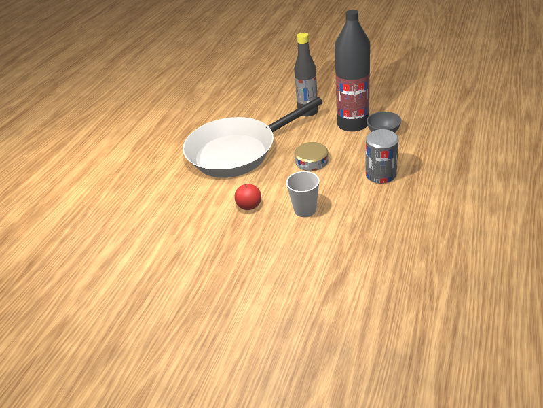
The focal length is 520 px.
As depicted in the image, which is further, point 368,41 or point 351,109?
point 351,109

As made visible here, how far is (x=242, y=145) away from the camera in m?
1.422

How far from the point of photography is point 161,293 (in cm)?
105.7

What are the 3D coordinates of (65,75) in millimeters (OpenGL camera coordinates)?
(-749, 468, -1894)

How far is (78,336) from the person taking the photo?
3.275 feet

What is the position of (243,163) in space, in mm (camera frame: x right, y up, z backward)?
(-73, 105, -1357)

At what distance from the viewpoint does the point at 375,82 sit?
1.609 metres

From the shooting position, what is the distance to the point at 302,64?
140.7 centimetres

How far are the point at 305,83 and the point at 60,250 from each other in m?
0.762

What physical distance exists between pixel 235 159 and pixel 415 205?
0.479 metres

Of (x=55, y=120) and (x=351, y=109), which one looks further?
(x=55, y=120)

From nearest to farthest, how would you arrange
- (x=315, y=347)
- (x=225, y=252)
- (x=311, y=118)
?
(x=315, y=347) → (x=225, y=252) → (x=311, y=118)

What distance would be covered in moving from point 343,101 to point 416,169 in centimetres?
26.7

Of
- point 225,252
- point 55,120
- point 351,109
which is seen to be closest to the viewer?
point 225,252

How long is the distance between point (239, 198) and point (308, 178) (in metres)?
0.164

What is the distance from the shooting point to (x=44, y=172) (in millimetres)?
1433

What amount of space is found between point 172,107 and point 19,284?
28.98 inches

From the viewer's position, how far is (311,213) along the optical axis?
3.868 ft

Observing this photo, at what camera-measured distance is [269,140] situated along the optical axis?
1374mm

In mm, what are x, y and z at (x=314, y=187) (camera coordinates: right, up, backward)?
(93, 36, -1127)

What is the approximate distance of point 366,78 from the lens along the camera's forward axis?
133.3 cm

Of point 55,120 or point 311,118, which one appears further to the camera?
point 55,120

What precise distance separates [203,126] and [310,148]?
1.050 feet
